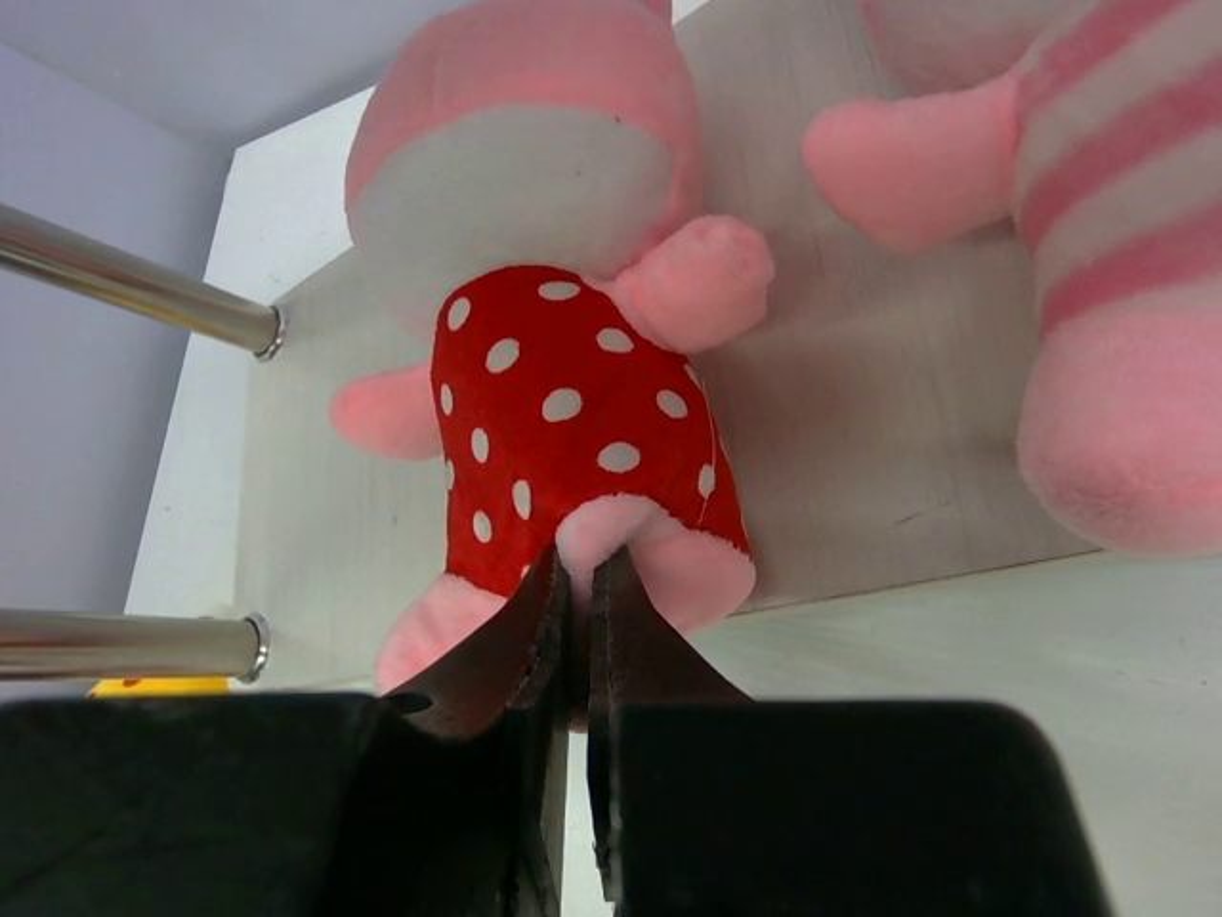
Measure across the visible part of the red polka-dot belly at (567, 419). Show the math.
Physical size: about 6.1 cm
Endpoints: (443, 442), (704, 394)
Apparent size = sqrt((704 - 443)^2 + (442 - 394)^2) = 265 px
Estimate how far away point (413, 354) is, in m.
0.305
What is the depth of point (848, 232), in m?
0.202
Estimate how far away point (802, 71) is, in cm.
22.4
